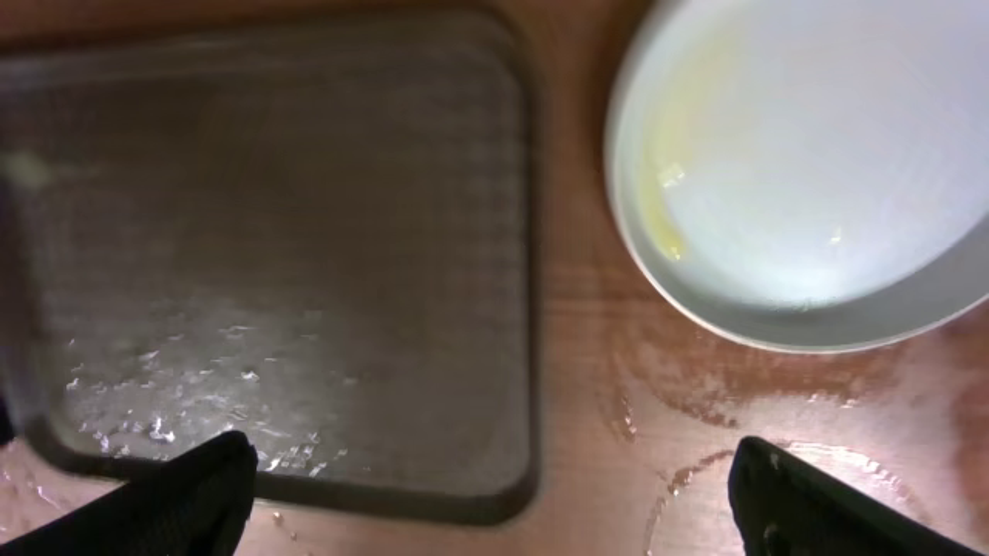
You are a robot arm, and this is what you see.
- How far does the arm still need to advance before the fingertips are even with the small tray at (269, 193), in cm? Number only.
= 22.5
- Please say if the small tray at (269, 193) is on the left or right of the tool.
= left
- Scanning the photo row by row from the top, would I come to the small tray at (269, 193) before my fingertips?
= yes
